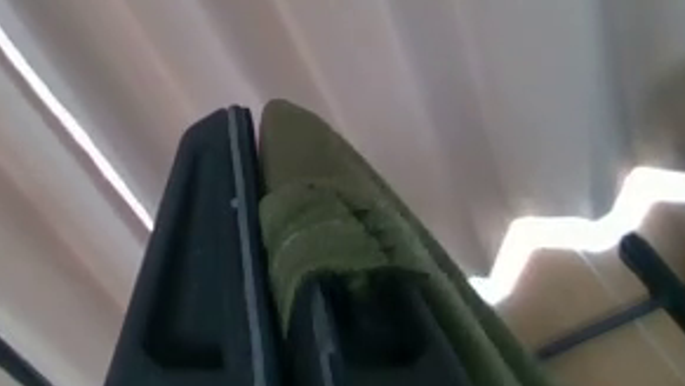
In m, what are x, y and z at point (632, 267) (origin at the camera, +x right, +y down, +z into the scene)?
(0.423, 0.108, 1.278)

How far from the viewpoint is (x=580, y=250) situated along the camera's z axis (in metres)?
1.320

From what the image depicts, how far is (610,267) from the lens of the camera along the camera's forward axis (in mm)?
1292

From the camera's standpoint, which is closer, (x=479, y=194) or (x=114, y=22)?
(x=114, y=22)

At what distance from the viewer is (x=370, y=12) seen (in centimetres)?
89.0

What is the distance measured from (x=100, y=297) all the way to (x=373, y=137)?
459 mm

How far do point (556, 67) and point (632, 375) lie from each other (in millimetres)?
452

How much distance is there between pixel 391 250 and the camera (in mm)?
98

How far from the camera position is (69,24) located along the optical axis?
786 millimetres

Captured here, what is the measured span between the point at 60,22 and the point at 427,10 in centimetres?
42.2

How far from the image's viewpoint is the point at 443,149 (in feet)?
3.533

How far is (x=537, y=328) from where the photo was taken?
49.66 inches

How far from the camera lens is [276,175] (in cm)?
10.3

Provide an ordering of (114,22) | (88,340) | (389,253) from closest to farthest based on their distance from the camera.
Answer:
(389,253), (114,22), (88,340)

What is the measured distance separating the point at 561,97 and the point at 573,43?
88 mm

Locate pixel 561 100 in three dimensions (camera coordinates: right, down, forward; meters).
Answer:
(0.282, -0.127, 1.108)

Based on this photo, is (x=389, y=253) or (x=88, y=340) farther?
(x=88, y=340)

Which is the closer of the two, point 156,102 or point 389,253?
point 389,253

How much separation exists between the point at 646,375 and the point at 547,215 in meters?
0.268

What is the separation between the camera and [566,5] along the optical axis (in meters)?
0.994

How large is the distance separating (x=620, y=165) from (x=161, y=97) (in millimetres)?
710

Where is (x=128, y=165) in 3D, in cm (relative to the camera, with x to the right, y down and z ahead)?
(-26.2, -3.5, 92.5)

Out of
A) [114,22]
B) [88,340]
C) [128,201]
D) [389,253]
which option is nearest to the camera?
[389,253]
